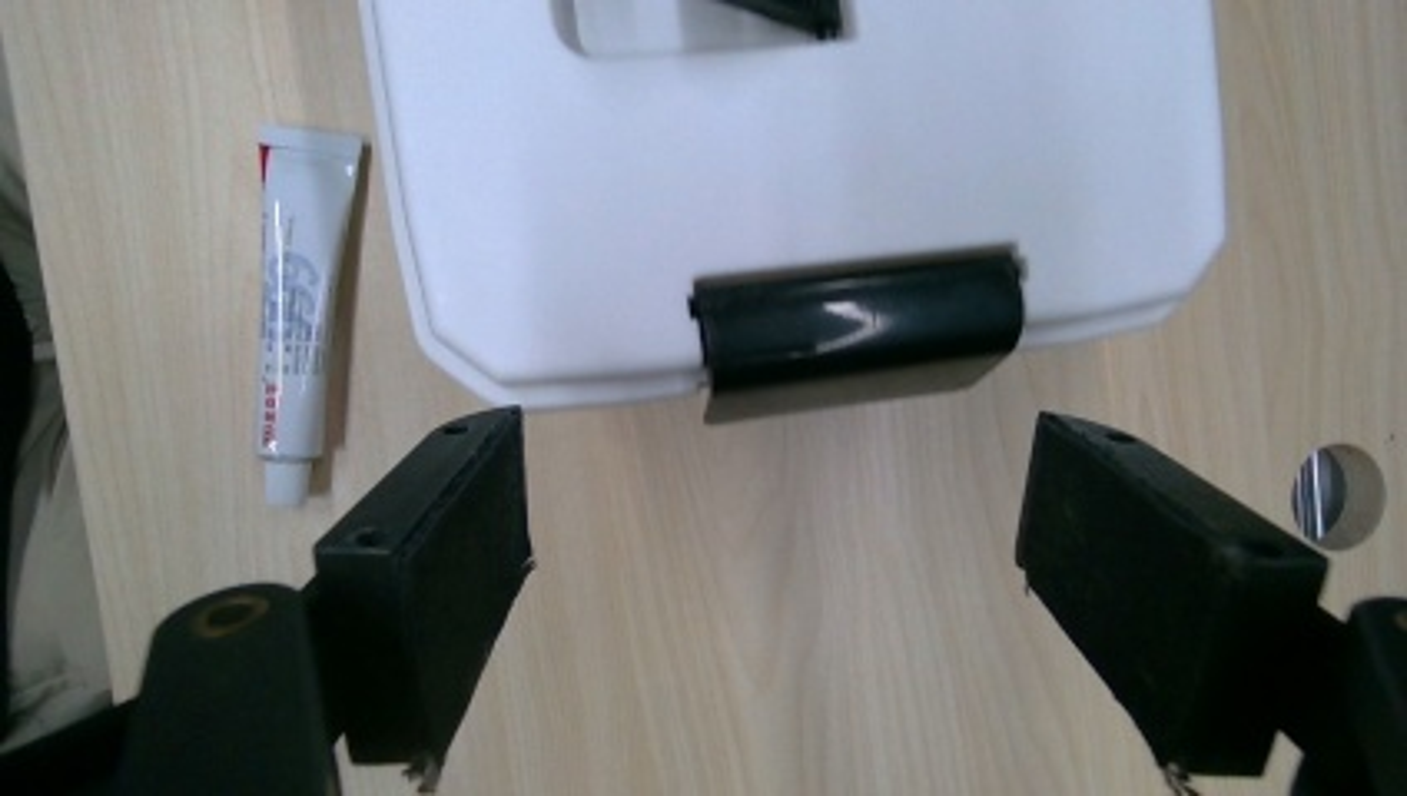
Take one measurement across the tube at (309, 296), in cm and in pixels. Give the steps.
Actual size ≈ 13.1 cm
Endpoints: (307, 492), (312, 131)
Apparent size = √((312 − 307)² + (492 − 131)²) = 361 px
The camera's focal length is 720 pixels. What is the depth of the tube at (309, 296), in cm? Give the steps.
Depth = focal length × actual size ÷ apparent size = 720 × 13.1 ÷ 361 = 26.1 cm
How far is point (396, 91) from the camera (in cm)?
13.3
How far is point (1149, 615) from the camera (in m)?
0.075
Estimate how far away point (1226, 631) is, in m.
0.066
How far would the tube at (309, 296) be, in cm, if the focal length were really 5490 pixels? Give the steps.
Depth = focal length × actual size ÷ apparent size = 5490 × 13.1 ÷ 361 = 199.2 cm
